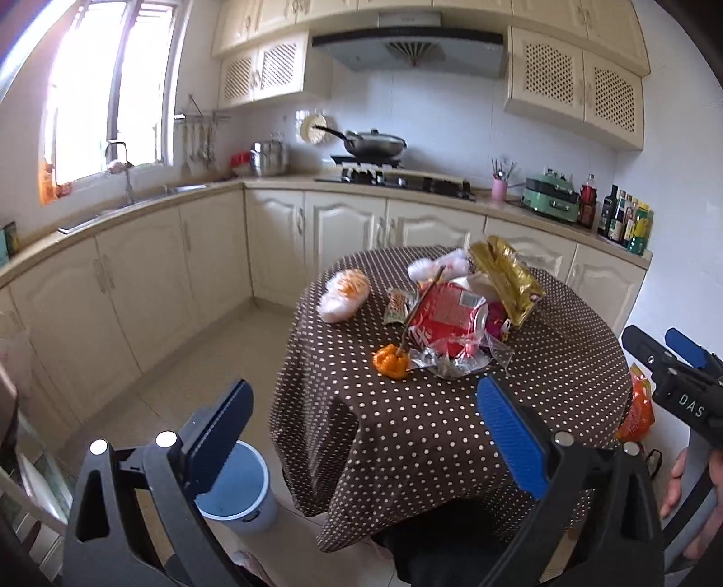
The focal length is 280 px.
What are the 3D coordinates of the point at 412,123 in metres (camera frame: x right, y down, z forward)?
(0.280, -1.035, 1.368)

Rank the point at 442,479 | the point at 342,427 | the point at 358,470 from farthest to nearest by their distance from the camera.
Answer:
the point at 342,427 > the point at 358,470 > the point at 442,479

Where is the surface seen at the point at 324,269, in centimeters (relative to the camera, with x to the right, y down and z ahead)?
(-19.5, -15.9, 136.6)

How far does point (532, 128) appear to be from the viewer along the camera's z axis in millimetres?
1107

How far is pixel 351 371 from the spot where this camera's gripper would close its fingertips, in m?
0.16

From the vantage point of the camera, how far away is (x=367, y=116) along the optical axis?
1.44 m

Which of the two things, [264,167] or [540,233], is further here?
[264,167]

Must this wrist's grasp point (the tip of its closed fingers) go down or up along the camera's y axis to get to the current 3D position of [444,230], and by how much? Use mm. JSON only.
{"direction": "up", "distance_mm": 320}

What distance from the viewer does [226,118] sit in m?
1.53

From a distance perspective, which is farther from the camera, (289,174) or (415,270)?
(289,174)

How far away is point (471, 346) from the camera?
279 millimetres

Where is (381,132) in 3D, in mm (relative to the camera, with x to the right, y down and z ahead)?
(105, -1020, 1458)

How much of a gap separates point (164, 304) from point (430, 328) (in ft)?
3.99

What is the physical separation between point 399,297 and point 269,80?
1715 millimetres

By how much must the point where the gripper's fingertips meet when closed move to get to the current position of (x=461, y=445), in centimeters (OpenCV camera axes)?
(8.5, 9.1, 7.9)

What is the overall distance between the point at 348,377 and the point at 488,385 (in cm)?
18.8

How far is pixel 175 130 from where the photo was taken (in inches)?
47.75

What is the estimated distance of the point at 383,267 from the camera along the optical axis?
537mm

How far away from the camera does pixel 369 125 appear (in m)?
1.46

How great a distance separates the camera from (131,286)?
846mm

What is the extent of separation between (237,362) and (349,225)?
842 millimetres

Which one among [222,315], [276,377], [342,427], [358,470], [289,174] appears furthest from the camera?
[289,174]

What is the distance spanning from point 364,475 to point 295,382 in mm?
180

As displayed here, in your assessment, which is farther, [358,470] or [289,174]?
[289,174]

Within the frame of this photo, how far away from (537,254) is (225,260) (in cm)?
148.9

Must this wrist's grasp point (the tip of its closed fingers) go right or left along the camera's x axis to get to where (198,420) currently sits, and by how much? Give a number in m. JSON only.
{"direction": "left", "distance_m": 0.058}

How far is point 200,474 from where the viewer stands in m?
0.07
